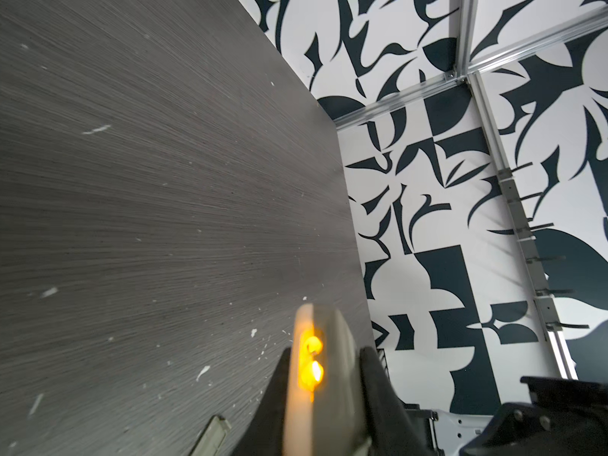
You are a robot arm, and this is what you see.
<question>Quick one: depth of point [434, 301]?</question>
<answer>Roughly 73.1 centimeters.</answer>
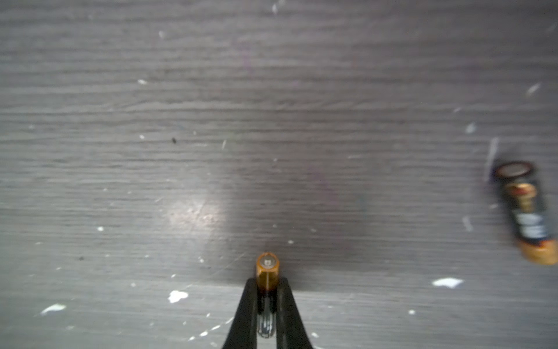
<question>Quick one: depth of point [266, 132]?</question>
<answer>Roughly 7.7 centimeters.</answer>
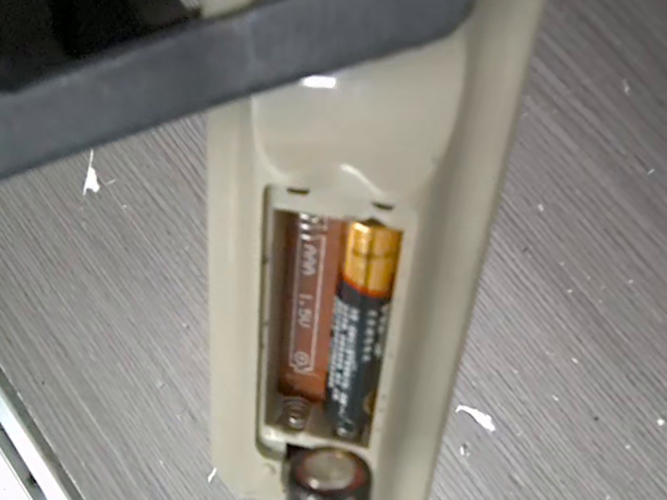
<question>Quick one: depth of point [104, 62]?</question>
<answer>Roughly 8.5 centimeters.</answer>
